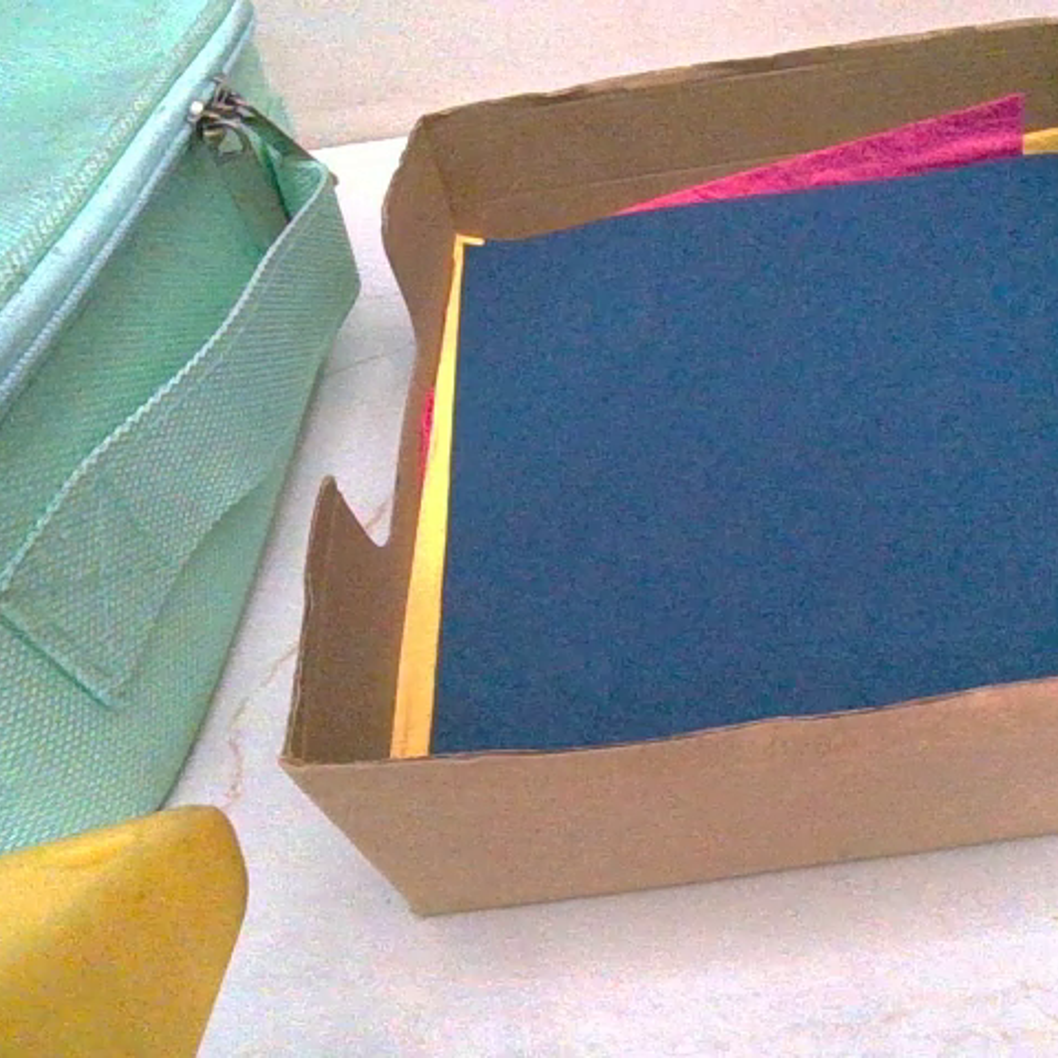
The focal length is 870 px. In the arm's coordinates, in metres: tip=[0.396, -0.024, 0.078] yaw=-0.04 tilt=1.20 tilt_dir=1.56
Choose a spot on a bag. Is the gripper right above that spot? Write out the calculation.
Bag: at (153, 270)
Going straight down, the gripper lands at: (704, 1013)
Gap right in the picture ≈ -0.104 m
Gap up in the picture ≈ 0.120 m
Picture right, in the arm's axes = (cos(yaw), sin(yaw)) = (cos(-0.04), sin(-0.04)) = (0.999, -0.040)
Picture up, in the arm's axes = (-sin(yaw), cos(yaw)) = (0.040, 0.999)
Move = gap right × picture right + gap up × picture up = -0.104 × (0.999, -0.040) + 0.120 × (0.040, 0.999) = (-0.099, 0.124) m
Goal = tip + move = (0.396, -0.024) + (-0.099, 0.124) = (0.297, 0.100) m
Distance to move = √((-0.099)² + 0.124²) = 0.159 m
Lined up (within 0.02 m)? 0.159 ≥ 0.02, so no
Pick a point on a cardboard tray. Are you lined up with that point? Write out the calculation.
Cardboard tray: at (470, 832)
Going straight down, the gripper lands at: (704, 1013)
Gap right in the picture ≈ -0.033 m
Gap up in the picture ≈ 0.016 m
Picture right, in the arm's axes = (cos(yaw), sin(yaw)) = (cos(-0.04), sin(-0.04)) = (0.999, -0.040)
Picture up, in the arm's axes = (-sin(yaw), cos(yaw)) = (0.040, 0.999)
Move = gap right × picture right + gap up × picture up = -0.033 × (0.999, -0.040) + 0.016 × (0.040, 0.999) = (-0.032, 0.017) m
Goal = tip + move = (0.396, -0.024) + (-0.032, 0.017) = (0.364, -0.007) m
Distance to move = √((-0.032)² + 0.017²) = 0.036 m
Lined up (within 0.02 m)? 0.036 ≥ 0.02, so no
